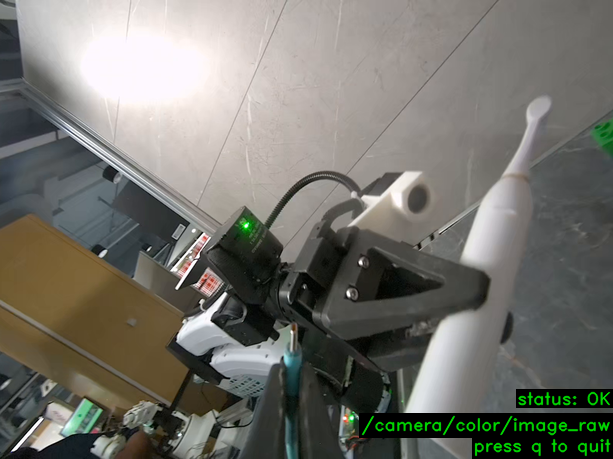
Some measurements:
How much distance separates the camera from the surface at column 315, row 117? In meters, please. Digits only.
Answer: 0.495
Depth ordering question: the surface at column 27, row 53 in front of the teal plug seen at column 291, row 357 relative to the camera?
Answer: no
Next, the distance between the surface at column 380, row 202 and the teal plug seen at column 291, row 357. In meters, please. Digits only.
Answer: 0.152
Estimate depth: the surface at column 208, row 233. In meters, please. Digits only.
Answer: 0.671
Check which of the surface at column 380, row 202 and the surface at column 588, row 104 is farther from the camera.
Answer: surface at column 588, row 104
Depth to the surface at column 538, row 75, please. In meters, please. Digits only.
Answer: 0.386
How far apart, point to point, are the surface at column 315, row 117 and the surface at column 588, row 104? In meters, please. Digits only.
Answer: 0.403
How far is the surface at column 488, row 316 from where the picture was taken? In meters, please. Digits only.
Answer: 0.119
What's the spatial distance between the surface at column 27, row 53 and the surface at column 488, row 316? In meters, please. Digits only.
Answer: 0.933
